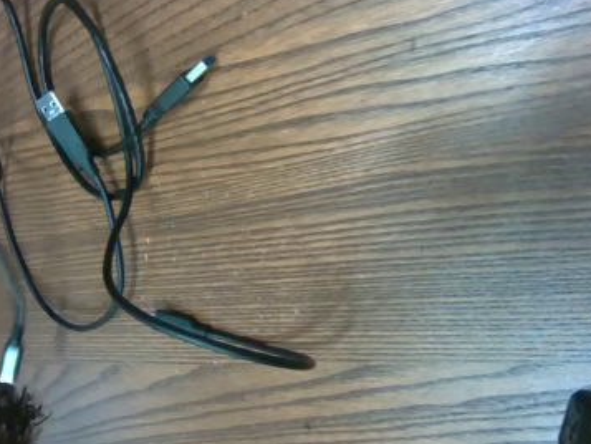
Depth of the spot at 358,320 from the viewer?
[a] 26.2 centimeters
[b] 13.0 centimeters
a
hey which is further back, the spot at 42,146 or the spot at 106,73
[a] the spot at 106,73
[b] the spot at 42,146
b
Based on this photo, what's the distance between the spot at 590,411 and the spot at 141,110?
[a] 48.3 centimeters
[b] 25.5 centimeters
b
Distance from camera to the spot at 590,411: does it exceed 4 centimeters?
[a] Yes
[b] No
a
Find the distance between the spot at 106,73 and the spot at 358,320.
[a] 81.9 centimeters
[b] 38.3 centimeters
[c] 18.0 centimeters
[d] 8.4 centimeters
c
what is distance of the spot at 55,174 to the camera
[a] 11.8 centimeters
[b] 33.1 centimeters
[c] 19.7 centimeters
[d] 7.0 centimeters
b
i need the depth for the spot at 78,63
[a] 43.1 centimeters
[b] 29.8 centimeters
b
From this vantage point, how far off is the spot at 141,110?
[a] 42.1 centimeters
[b] 28.7 centimeters
b
